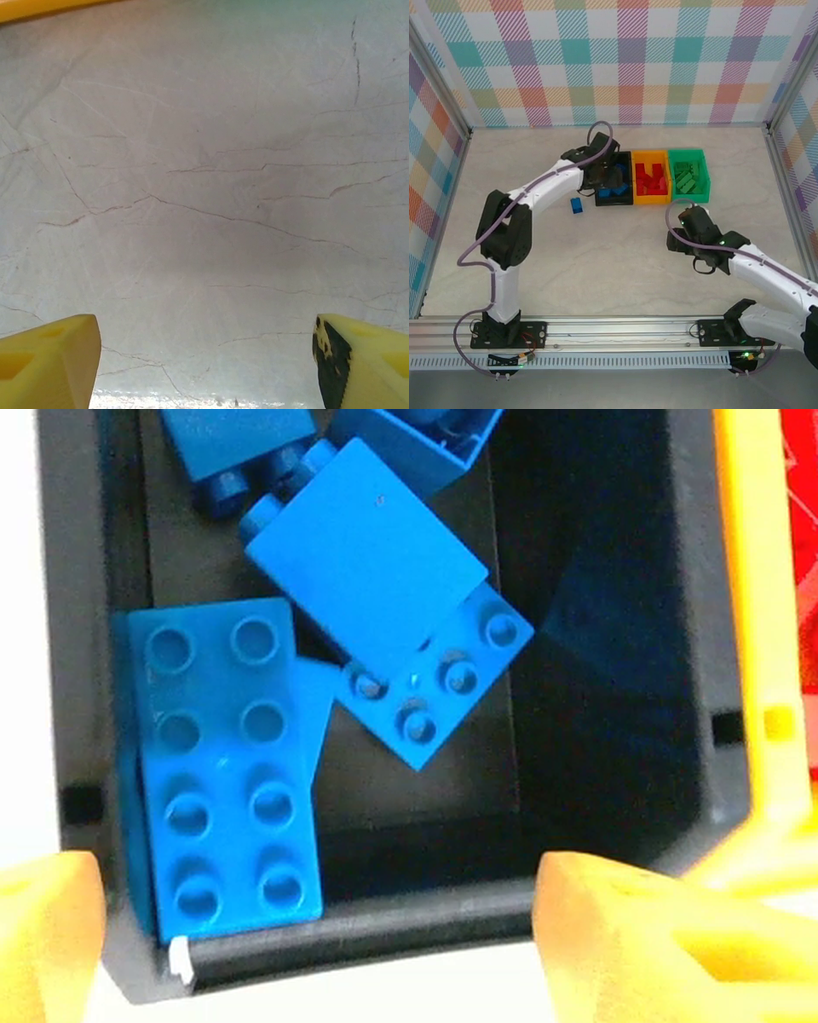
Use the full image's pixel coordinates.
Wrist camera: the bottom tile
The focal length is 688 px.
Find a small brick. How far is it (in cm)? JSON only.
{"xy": [234, 420], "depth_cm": 15.6}
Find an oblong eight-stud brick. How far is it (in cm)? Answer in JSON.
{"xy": [220, 770], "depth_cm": 13.3}
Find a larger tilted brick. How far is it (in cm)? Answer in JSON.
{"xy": [369, 551], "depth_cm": 13.8}
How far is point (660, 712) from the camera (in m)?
0.13
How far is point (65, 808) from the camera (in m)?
0.10
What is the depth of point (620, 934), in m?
0.07
